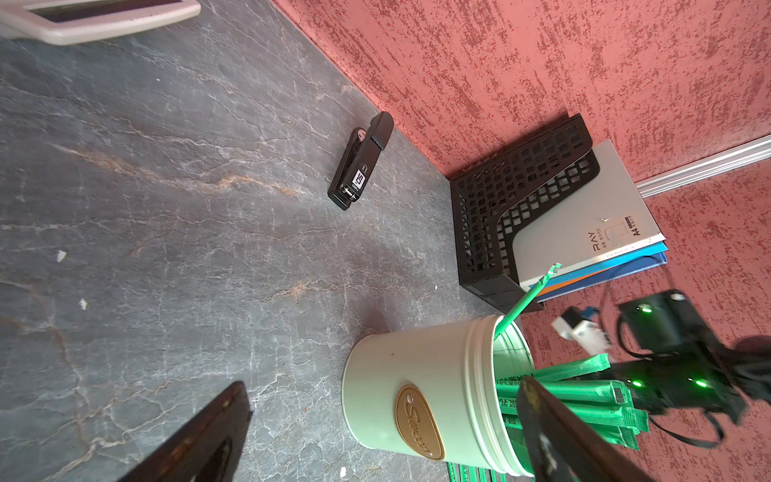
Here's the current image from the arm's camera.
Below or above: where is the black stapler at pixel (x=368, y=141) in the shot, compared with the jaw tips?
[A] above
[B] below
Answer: A
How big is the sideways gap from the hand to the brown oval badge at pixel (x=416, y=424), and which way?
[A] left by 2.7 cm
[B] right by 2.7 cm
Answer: B
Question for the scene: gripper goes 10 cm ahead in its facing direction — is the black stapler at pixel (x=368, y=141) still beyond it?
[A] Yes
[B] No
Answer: A
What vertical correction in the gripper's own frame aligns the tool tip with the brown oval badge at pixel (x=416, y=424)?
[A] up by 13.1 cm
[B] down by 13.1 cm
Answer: B
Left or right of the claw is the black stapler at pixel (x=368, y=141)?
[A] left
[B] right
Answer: A
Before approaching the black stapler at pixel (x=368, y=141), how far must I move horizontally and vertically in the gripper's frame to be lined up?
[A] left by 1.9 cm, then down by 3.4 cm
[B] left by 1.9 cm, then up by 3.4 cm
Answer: B
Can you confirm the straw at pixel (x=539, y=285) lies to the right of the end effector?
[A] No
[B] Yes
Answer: B
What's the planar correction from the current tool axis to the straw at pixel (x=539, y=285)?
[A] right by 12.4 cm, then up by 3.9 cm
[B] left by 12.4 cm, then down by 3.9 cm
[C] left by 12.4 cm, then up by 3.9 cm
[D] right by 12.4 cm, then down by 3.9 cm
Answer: D
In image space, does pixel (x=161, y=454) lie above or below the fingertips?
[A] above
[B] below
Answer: B
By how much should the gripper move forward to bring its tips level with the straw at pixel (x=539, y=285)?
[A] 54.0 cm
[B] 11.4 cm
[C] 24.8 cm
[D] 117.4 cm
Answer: B
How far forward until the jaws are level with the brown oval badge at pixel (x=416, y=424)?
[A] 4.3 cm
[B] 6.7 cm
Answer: B
